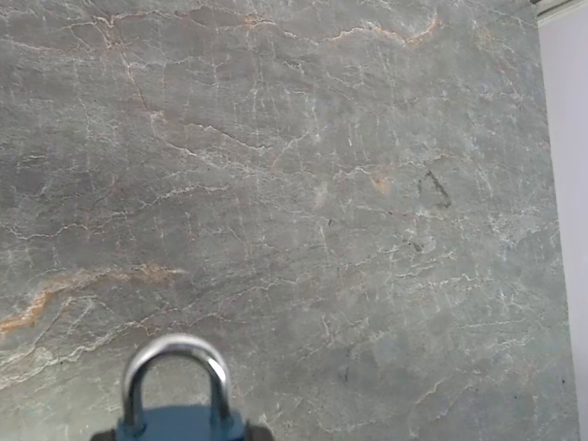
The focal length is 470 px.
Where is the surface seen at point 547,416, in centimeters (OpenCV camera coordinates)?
(24.7, 18.7, 58.2)

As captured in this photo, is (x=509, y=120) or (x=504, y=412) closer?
(x=504, y=412)

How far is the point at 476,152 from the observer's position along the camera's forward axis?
22.55 inches

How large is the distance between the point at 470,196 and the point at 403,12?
191mm

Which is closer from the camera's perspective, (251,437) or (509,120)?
(251,437)

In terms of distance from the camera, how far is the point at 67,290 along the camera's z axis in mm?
257

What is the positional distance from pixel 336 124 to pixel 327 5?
0.353 ft

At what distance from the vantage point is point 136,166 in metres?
0.298

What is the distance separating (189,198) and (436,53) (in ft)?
1.155

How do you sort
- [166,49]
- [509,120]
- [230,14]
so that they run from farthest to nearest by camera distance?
1. [509,120]
2. [230,14]
3. [166,49]

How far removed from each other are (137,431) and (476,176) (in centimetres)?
53.1

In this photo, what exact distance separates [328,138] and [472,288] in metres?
0.215

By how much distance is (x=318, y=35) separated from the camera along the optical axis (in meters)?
0.434

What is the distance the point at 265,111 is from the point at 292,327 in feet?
0.518

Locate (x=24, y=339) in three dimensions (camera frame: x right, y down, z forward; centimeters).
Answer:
(-15.0, 6.4, 23.8)

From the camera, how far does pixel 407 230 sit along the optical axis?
47.5 centimetres

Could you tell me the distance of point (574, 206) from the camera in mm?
677

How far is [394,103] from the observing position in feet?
1.614

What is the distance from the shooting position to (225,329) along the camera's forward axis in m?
0.329

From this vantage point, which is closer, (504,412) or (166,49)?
(166,49)

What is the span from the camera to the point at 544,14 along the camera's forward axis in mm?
743

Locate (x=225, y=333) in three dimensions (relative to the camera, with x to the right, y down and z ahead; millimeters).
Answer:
(-49, 73, 328)

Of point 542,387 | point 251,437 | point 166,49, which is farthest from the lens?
point 542,387
